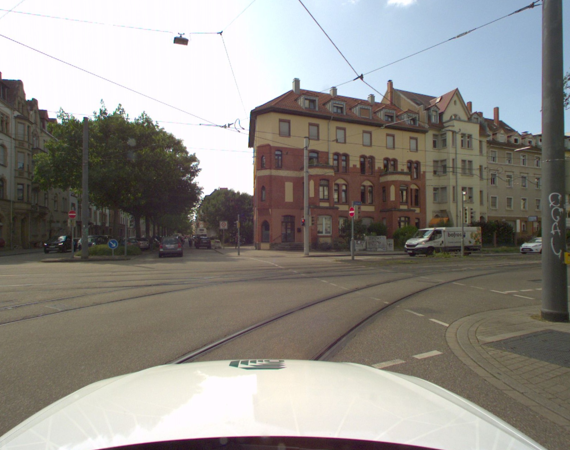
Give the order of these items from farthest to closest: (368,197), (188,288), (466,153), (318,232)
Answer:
(466,153), (368,197), (318,232), (188,288)

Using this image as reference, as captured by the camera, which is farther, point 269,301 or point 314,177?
point 314,177

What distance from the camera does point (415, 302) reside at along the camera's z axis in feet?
25.6

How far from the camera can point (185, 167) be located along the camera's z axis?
128ft

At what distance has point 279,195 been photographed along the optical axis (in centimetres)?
3511

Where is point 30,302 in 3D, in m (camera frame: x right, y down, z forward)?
(-5.86, 1.76, 7.15)

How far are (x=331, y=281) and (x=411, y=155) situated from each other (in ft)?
119

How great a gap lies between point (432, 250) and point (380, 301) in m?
20.2

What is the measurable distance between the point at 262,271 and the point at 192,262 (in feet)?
19.4

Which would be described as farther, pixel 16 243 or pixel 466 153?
pixel 466 153

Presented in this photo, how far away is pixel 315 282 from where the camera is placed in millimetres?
10849

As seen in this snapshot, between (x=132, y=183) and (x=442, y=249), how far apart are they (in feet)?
88.5

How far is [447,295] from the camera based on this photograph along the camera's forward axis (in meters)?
8.93

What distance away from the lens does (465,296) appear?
8.82 meters

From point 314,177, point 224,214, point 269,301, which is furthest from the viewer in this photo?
point 224,214

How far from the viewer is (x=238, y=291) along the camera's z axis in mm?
8978

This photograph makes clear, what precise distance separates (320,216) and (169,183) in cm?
1541

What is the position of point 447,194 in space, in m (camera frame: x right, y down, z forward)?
(20.11, -3.75, 44.68)

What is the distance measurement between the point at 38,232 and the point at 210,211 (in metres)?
25.2

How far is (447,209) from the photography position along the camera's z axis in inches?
1744

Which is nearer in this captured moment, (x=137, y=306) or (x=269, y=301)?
(x=137, y=306)

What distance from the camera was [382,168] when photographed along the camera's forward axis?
4125cm

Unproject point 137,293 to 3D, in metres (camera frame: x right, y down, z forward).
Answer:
(-3.86, 1.77, 8.41)
